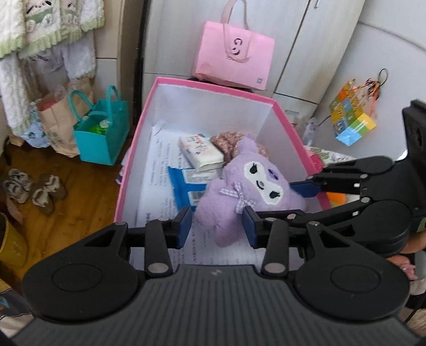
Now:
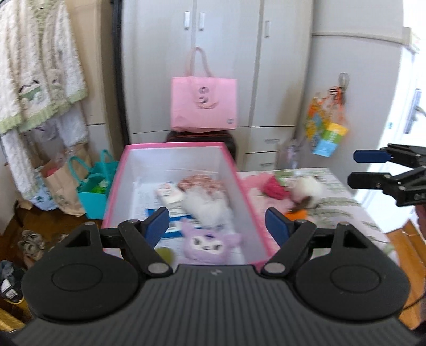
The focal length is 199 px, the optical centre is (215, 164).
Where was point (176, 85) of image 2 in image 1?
[208, 30]
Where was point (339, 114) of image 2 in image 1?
[371, 107]
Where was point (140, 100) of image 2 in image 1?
[164, 38]
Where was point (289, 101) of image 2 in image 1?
[319, 77]
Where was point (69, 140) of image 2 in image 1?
[74, 72]
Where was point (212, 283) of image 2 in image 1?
on the gripper
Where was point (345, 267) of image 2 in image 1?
on the gripper
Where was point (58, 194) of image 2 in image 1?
[53, 130]
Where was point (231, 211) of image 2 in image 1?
hidden
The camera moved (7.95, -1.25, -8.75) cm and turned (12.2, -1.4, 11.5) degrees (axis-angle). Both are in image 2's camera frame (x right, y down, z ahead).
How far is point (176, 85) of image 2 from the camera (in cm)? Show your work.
In image 1: (208, 30)
Lens distortion: too large to triangulate
Depth by eye ≈ 86.4 cm
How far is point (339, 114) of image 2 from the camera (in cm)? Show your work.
In image 1: (371, 107)
Lens distortion: too large to triangulate
Depth by eye ≈ 79.3 cm
